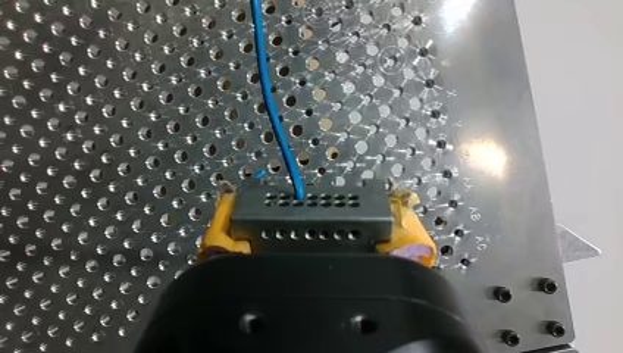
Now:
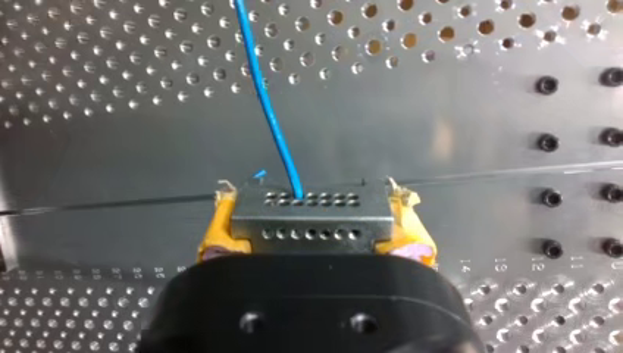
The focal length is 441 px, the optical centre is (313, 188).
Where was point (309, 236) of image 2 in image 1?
moved
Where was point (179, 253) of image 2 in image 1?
out of view
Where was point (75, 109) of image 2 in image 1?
out of view
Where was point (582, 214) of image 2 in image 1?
out of view
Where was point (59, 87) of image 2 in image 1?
out of view
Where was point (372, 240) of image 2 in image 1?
moved
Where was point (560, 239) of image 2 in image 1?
out of view
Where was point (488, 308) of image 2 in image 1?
out of view
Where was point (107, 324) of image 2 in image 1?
out of view
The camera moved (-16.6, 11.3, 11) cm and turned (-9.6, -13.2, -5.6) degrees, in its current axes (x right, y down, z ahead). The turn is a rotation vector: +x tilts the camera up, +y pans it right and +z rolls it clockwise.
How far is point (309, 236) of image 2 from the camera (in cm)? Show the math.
In image 1: it moved, so can't triangulate
Estimated depth ≈ 11.8 cm
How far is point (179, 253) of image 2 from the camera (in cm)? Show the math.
In image 1: out of view, so can't triangulate
Estimated depth ≈ 35.5 cm
